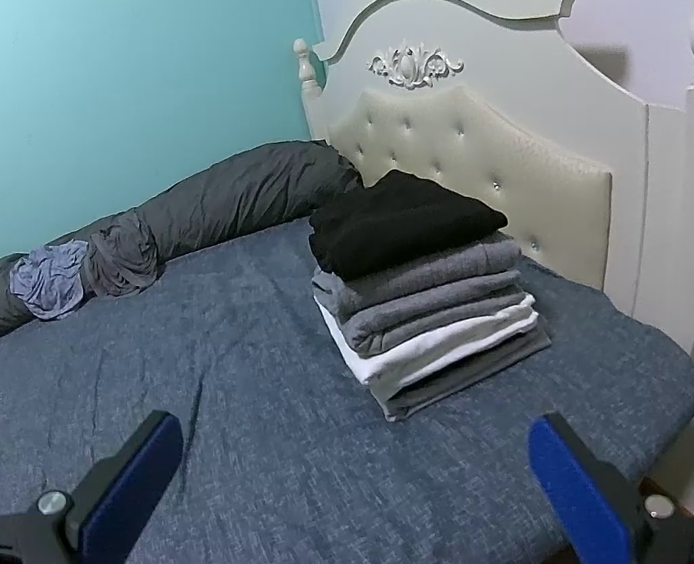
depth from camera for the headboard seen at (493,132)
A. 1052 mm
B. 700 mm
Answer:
B. 700 mm
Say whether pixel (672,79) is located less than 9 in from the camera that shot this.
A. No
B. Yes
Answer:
A. No
